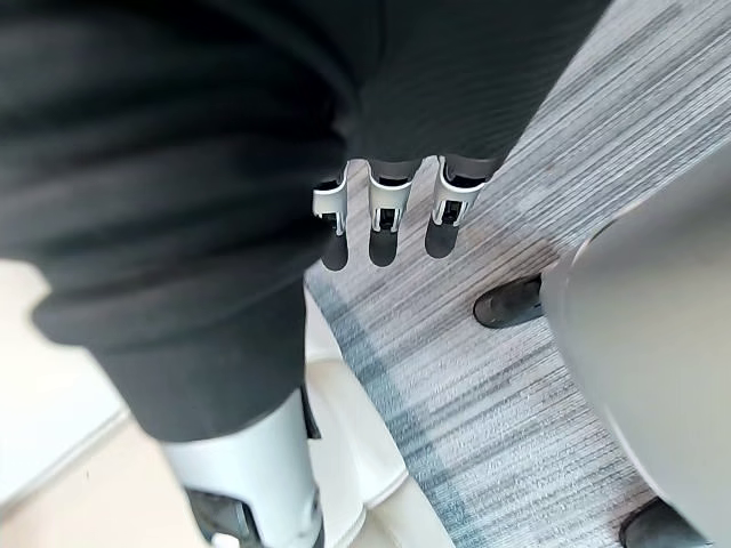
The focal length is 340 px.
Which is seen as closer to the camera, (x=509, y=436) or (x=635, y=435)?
(x=635, y=435)

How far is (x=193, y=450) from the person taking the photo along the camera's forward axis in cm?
6.9

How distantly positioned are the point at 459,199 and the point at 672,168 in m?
0.541

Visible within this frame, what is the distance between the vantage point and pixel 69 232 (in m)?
0.045

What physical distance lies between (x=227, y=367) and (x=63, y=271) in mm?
29

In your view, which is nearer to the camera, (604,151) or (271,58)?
(271,58)

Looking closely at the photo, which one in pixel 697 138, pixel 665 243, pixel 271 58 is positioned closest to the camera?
pixel 271 58

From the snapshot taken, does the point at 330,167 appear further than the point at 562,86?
No

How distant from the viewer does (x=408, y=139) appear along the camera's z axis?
8.2 centimetres

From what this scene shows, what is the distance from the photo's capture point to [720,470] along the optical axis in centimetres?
10.4

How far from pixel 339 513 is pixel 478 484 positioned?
297mm

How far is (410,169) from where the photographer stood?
133 millimetres

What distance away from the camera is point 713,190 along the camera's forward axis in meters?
0.105

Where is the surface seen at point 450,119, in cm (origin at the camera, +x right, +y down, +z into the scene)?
(2.1, -3.7, 7.6)

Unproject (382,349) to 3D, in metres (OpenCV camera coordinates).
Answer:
(0.043, 0.107, 0.605)

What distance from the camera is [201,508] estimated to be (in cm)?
7.6

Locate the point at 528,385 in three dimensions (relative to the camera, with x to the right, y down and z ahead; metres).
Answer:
(0.260, 0.147, 0.528)

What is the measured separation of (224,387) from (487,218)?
1.839 ft

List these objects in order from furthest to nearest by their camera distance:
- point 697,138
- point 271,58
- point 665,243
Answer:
point 697,138 → point 665,243 → point 271,58

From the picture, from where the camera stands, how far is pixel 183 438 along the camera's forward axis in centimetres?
6.7

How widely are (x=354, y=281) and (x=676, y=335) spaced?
20.91 inches

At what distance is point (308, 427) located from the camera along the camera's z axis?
0.089 metres

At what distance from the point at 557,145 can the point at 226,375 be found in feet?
2.024
